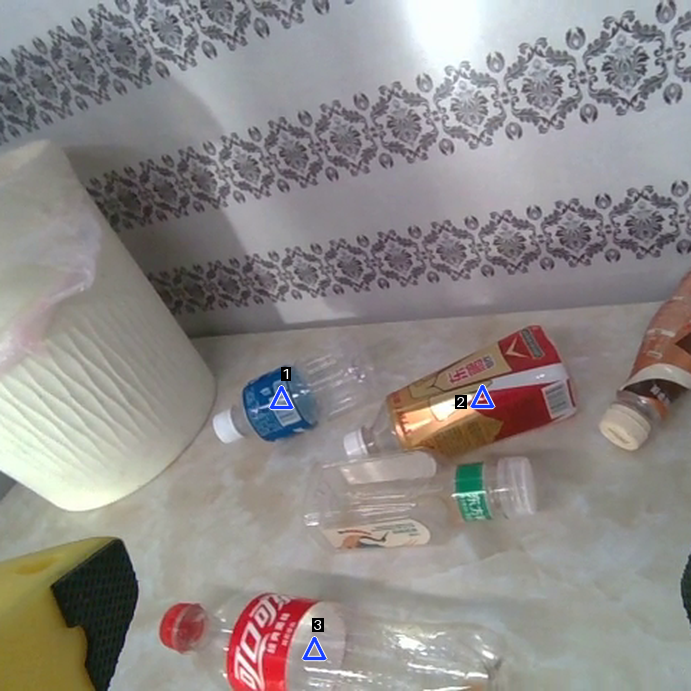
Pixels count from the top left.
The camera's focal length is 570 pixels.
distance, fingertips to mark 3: 28.8 cm
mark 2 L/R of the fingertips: right
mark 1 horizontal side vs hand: left
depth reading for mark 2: 41.7 cm
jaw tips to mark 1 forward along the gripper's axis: 37.6 cm
